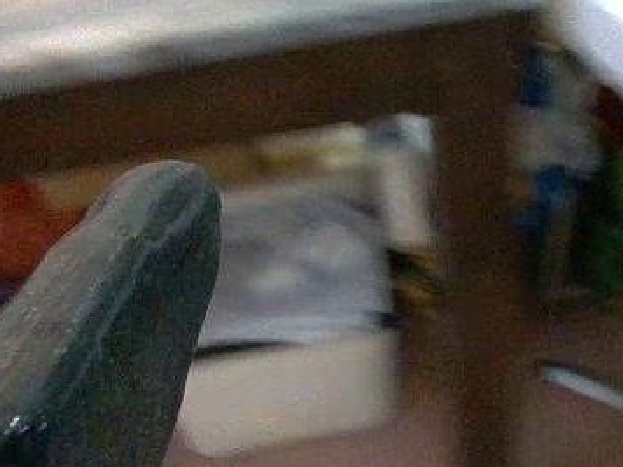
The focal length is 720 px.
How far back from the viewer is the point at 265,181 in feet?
3.350

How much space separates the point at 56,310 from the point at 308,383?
0.882 metres

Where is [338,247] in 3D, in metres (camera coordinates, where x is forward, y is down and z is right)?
(0.912, 0.016, 0.036)

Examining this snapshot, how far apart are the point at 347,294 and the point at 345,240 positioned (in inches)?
3.37

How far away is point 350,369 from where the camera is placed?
3.015 feet

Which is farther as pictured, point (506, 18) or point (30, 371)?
point (506, 18)

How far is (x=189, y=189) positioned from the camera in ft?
0.314

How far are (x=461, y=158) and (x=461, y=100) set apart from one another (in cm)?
5.0

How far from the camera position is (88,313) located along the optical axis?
6.9cm

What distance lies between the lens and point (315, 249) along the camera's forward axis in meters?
0.921

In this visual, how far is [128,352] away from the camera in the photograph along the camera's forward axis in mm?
75

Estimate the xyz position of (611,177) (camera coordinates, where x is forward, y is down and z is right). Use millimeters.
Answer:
(895, -72, 395)

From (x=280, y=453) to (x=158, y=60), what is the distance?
72.6cm

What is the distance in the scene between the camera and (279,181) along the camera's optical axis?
3.328 ft

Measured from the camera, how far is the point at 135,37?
41.0 cm

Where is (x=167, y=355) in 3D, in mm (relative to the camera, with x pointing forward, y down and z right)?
(86, 14, -16)

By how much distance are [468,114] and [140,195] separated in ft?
1.340

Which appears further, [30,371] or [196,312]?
[196,312]

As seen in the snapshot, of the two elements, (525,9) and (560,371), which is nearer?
(525,9)

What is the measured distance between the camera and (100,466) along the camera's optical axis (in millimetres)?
72

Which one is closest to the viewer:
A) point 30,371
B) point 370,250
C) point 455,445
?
point 30,371

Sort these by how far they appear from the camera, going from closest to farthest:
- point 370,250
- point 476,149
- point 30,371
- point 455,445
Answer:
point 30,371 < point 476,149 < point 455,445 < point 370,250

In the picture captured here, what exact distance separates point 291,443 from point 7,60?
2.409 ft
